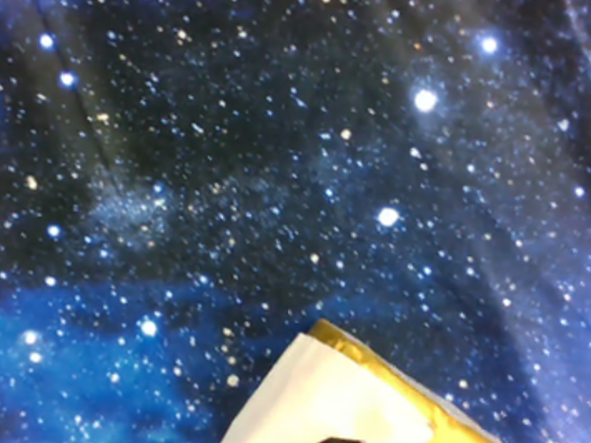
Question: What's the range from the camera to the spot at pixel (x=422, y=233)? Answer in a sentence.
Answer: The depth is 13.3in.

Question: Could you estimate how far the spot at pixel (x=65, y=392) is from the camera? Tell me briefly.
Answer: Roughly 12.5in from the viewpoint.

Question: What distance is the spot at pixel (x=348, y=135) from the camera at? Tell me briefly.
Answer: Roughly 13.3in.

Question: Please tell me the depth of the spot at pixel (x=119, y=402) as seen from the camera. Tell me briefly.
Answer: Roughly 12.6in.

